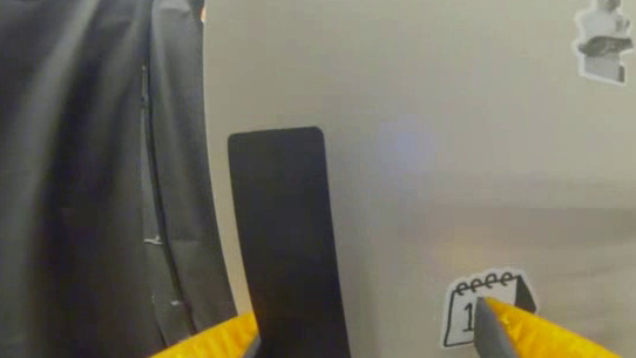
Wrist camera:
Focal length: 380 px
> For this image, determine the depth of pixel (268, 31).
Close to 140 millimetres.
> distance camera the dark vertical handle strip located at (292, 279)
Close to 129 millimetres.
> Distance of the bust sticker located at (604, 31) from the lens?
It's 131 millimetres away.
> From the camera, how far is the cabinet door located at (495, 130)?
Estimated at 138 millimetres.
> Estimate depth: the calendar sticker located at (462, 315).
144 millimetres from the camera.
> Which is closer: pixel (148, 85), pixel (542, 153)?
Pixel (542, 153) sits closer.
